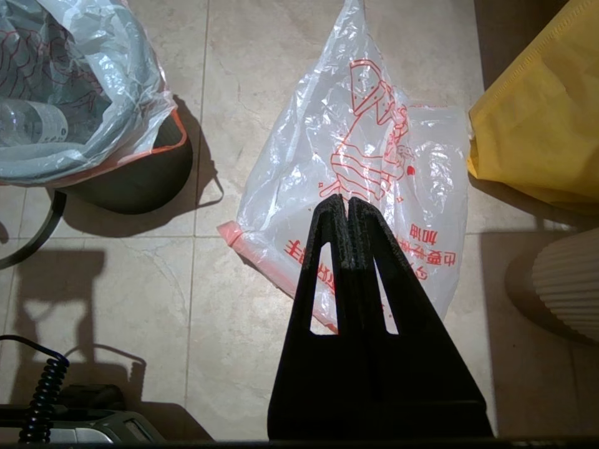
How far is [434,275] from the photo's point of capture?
57.5cm

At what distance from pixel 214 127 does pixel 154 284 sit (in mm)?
292

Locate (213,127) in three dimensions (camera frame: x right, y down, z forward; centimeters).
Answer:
(-15.4, -17.4, 71.9)

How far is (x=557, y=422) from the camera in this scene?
60.8 cm

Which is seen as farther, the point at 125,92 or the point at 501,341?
the point at 501,341

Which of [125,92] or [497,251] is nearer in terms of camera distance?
[125,92]

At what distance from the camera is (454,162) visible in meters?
0.587

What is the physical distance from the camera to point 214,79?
0.735 metres

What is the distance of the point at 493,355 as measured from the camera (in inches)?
24.81

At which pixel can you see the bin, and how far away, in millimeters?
[133, 181], 564 millimeters

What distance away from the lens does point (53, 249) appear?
0.692 m

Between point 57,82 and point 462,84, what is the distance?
2.131ft

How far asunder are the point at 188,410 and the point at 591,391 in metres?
0.644

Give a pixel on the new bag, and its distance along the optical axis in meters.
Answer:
[351, 144], 0.627 meters

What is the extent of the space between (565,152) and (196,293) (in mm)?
582

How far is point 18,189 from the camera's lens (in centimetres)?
72.0

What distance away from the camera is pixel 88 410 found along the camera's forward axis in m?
0.479

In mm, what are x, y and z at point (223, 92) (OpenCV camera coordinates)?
(-139, -240, 730)

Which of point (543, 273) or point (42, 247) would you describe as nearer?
point (543, 273)
